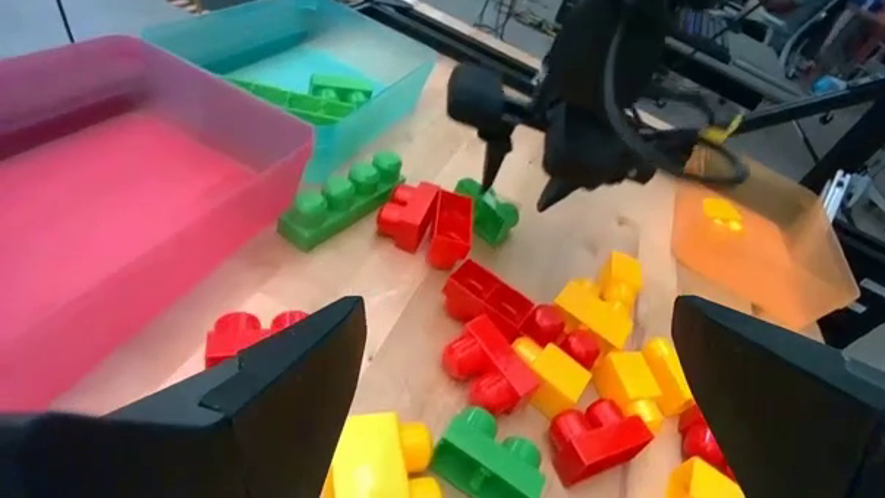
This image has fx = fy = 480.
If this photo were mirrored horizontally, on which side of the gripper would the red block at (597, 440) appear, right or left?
left
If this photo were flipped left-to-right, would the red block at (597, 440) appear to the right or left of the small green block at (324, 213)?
left
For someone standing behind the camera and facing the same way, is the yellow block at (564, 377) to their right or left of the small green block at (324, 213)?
right
